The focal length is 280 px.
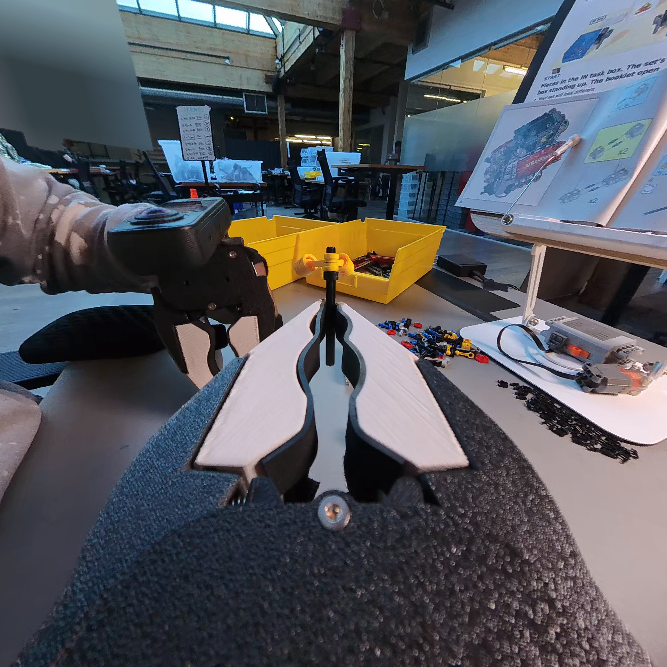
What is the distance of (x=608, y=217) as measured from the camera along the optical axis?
25.5cm

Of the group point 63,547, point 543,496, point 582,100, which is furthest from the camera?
point 582,100

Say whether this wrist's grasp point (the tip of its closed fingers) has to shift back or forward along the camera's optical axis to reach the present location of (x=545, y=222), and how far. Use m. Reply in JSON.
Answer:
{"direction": "forward", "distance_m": 0.136}

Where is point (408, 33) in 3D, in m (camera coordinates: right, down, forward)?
(1.243, -4.979, 4.645)

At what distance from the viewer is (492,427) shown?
0.239ft

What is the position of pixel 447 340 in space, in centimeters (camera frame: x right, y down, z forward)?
(15.9, 0.9, 38.9)

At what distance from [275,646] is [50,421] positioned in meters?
0.344

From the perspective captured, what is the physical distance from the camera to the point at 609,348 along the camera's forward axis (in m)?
0.309

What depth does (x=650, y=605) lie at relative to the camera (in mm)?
155

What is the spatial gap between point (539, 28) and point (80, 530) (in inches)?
210.08

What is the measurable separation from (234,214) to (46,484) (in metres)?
2.938

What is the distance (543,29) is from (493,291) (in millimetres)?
4758

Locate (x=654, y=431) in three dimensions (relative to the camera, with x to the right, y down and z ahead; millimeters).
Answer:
(295, 90, 257)

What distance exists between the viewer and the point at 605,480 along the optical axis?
0.219m

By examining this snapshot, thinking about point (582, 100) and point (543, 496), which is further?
point (582, 100)

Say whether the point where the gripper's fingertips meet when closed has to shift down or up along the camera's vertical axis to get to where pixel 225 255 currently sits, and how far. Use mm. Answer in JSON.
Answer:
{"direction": "up", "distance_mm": 46}

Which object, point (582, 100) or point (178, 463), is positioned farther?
point (582, 100)

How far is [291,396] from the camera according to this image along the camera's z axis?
0.266 ft

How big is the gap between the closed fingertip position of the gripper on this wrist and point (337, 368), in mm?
197

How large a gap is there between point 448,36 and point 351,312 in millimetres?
6257

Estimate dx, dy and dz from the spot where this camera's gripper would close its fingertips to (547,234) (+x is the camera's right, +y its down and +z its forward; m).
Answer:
(0.228, -0.091, 0.145)

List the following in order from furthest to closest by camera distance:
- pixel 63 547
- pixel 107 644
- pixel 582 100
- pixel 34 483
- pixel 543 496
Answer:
pixel 582 100 > pixel 34 483 > pixel 63 547 > pixel 543 496 > pixel 107 644

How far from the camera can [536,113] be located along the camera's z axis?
0.325 m

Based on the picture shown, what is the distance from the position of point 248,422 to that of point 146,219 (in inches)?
5.00

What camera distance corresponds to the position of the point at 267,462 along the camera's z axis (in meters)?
0.064

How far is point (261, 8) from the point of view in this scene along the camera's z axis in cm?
383.8

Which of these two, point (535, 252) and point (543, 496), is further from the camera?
point (535, 252)
